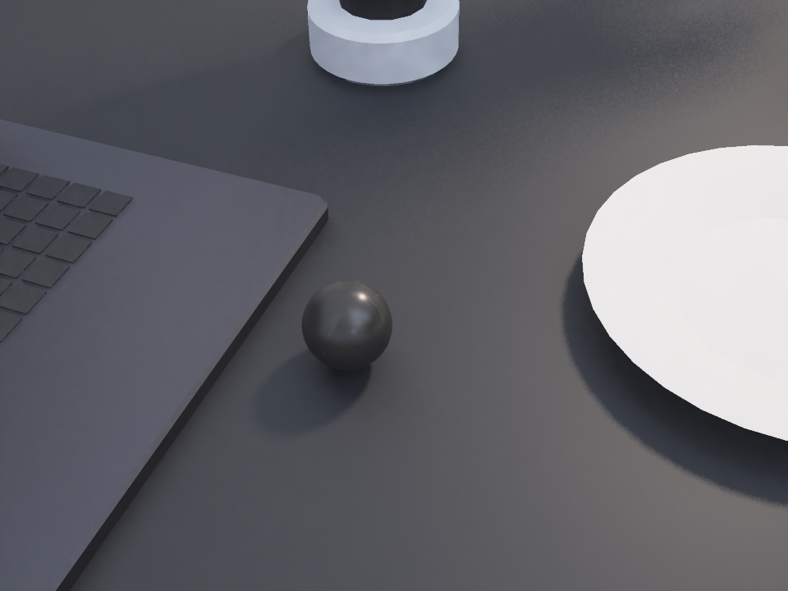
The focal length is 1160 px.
The depth of the ball seen at 346,324 is nineteen inches.
The depth of the spot at pixel 187,567 is seventeen inches.
The depth of the spot at pixel 359,377 is twenty inches.
